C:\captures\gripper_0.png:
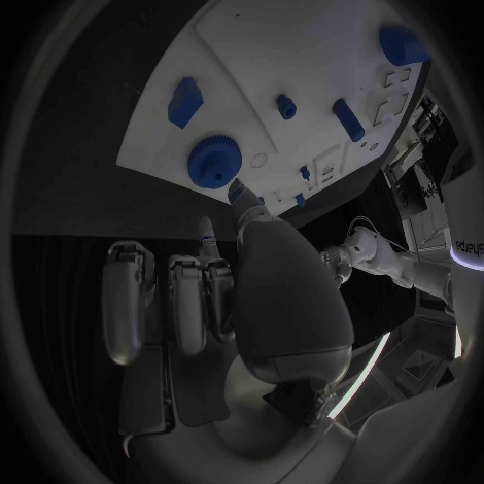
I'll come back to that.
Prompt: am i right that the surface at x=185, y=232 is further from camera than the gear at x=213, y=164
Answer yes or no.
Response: Yes

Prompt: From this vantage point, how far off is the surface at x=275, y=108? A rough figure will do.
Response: 10 centimetres

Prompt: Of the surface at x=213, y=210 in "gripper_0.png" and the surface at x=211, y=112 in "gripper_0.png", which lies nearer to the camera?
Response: The surface at x=211, y=112 in "gripper_0.png"

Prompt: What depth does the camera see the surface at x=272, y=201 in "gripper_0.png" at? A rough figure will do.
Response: 30 centimetres

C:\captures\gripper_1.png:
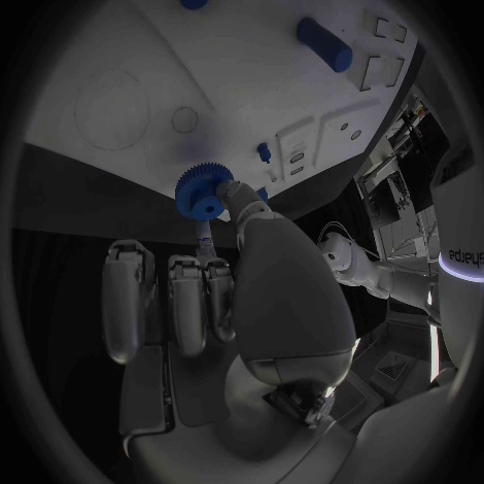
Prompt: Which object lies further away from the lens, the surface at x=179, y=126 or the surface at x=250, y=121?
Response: The surface at x=250, y=121

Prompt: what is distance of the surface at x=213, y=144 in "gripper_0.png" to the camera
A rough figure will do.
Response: 12 centimetres

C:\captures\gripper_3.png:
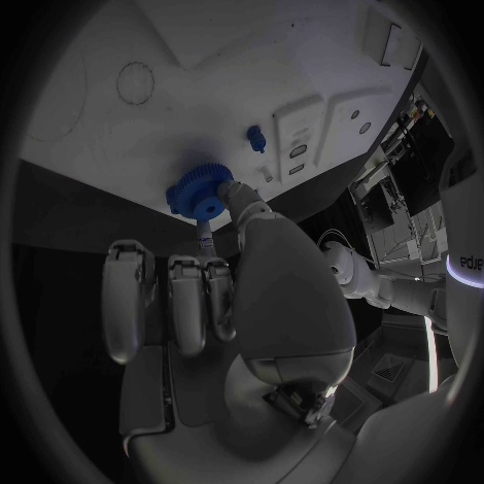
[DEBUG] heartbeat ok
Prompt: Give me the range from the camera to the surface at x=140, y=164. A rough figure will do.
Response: 9 centimetres

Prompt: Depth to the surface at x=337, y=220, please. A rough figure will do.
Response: 116 centimetres

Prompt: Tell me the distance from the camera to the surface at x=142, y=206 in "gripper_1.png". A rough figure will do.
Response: 17 centimetres

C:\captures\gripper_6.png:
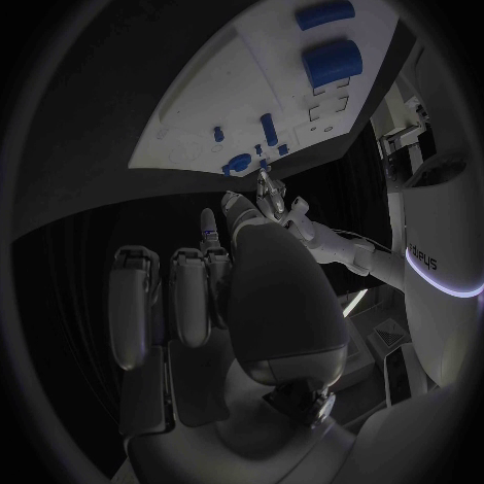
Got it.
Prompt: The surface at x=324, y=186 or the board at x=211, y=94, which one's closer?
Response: The board at x=211, y=94

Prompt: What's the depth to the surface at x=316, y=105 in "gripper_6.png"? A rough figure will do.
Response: 15 centimetres

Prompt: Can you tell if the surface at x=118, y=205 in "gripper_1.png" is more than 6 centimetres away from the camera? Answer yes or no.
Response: Yes

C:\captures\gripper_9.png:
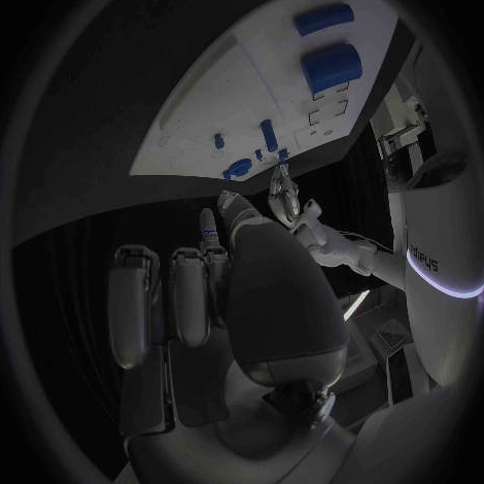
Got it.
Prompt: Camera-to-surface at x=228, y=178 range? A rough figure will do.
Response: 35 centimetres

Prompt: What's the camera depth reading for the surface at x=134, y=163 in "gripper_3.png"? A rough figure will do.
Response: 9 centimetres

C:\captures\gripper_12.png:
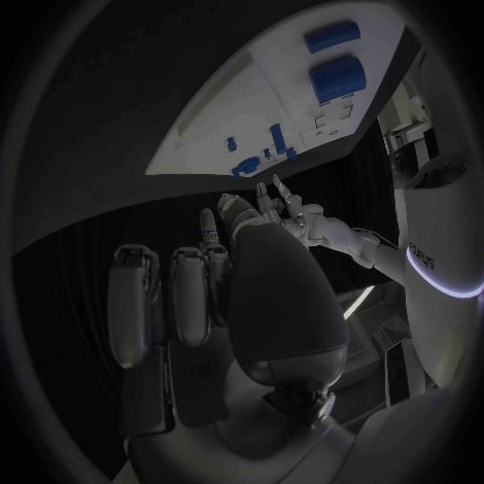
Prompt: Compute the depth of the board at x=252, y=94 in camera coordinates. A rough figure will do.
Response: 11 centimetres

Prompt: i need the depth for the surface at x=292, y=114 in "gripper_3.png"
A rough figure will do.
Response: 10 centimetres

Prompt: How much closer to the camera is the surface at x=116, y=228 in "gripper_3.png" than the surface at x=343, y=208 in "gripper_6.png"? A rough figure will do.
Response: 105 centimetres

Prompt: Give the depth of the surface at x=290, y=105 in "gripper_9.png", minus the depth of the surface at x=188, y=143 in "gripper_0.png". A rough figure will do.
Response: 5 centimetres

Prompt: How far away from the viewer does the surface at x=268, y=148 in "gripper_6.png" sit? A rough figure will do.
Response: 31 centimetres

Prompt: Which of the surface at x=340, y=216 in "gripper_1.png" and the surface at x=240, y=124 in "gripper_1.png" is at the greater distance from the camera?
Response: The surface at x=340, y=216 in "gripper_1.png"

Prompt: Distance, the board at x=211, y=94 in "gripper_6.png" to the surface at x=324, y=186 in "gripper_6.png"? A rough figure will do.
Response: 135 centimetres

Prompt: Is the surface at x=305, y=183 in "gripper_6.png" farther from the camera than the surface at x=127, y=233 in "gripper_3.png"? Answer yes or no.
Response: Yes

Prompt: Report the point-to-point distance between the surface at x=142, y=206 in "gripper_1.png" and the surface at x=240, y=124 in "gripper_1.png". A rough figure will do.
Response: 16 centimetres

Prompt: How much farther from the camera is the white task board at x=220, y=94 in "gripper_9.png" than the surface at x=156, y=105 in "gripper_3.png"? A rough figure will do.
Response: 4 centimetres

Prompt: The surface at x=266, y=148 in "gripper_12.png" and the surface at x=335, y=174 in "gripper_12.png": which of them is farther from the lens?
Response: The surface at x=335, y=174 in "gripper_12.png"

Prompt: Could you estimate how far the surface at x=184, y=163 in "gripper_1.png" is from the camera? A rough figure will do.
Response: 14 centimetres

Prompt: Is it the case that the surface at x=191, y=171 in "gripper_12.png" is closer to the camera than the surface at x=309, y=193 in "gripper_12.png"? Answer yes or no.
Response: Yes

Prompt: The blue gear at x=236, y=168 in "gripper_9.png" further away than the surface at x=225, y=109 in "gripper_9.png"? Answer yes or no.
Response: Yes

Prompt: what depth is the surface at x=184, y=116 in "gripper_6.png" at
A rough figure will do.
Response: 12 centimetres

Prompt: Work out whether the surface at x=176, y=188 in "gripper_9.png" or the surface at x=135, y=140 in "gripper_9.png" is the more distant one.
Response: The surface at x=176, y=188 in "gripper_9.png"

